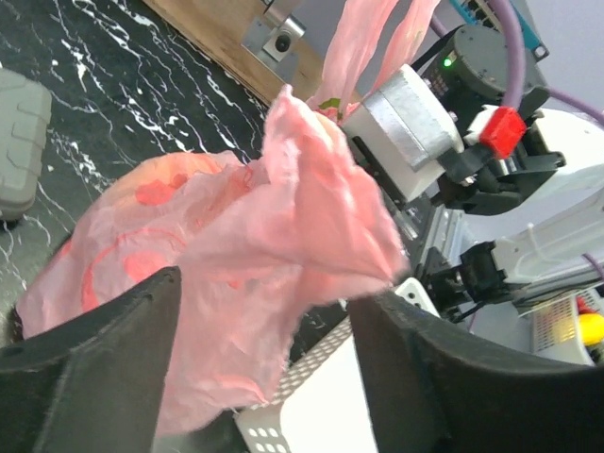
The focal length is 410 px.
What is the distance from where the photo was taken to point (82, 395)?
69mm

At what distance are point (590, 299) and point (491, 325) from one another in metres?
0.314

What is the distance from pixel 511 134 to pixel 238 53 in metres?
0.498

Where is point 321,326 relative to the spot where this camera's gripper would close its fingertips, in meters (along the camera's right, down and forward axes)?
(0.038, 0.104, 0.358)

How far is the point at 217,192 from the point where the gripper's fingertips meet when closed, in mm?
126

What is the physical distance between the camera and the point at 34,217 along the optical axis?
1.056 feet

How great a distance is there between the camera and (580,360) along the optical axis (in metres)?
0.805

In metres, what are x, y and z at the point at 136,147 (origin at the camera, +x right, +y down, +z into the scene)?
(-0.177, -0.084, 0.423)

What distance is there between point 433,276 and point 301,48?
1.532 ft

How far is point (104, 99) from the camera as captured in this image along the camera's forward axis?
0.419 metres

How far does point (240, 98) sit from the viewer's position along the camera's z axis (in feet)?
1.902

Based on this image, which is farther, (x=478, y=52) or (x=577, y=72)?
(x=577, y=72)

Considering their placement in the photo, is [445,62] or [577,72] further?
[577,72]

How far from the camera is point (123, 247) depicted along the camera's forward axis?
243mm

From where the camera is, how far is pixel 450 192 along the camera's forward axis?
1.063ft

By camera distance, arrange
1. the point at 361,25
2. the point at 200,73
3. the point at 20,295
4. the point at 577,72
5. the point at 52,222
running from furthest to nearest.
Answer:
the point at 577,72 > the point at 200,73 > the point at 52,222 > the point at 20,295 > the point at 361,25

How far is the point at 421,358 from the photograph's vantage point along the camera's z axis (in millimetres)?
81

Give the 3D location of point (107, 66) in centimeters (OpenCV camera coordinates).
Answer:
(-21.8, -17.9, 43.9)

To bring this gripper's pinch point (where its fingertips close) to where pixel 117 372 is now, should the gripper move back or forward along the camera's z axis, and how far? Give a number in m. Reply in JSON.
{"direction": "back", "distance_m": 0.062}

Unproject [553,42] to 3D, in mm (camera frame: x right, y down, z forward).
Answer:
(413, -303, 705)

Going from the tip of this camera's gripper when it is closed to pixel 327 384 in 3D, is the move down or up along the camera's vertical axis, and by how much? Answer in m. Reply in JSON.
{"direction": "down", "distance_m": 0.161}

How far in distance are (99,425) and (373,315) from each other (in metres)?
0.073

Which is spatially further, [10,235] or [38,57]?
[38,57]

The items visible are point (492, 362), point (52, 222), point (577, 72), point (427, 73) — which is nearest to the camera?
point (492, 362)

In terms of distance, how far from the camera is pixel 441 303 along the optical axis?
695 millimetres

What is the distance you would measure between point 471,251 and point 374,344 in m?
0.593

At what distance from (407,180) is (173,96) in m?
0.371
